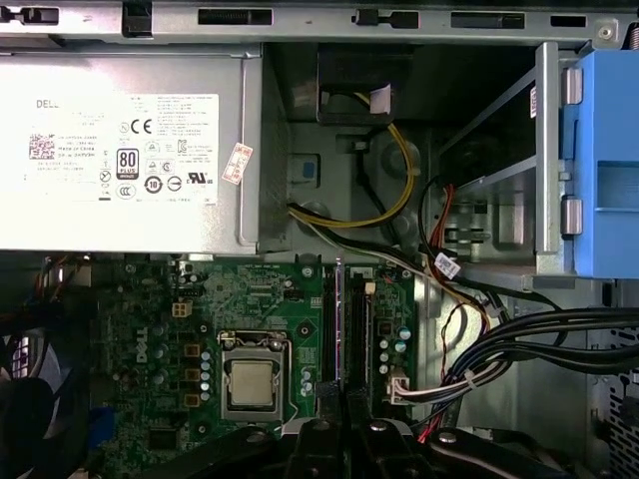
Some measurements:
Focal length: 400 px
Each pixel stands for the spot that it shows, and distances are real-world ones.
If I drew a straight line from point (603, 457) to point (212, 300), how long would it be?

Best guess: 0.321 m.

how far away is point (545, 141) from the camera in this shot

About 0.143 m from the camera.

Find the distance between point (212, 160) and the camera.

I'd estimate 0.152 m.

Tell me the distance between point (197, 377) and point (214, 160).

My estimate is 0.190 m.

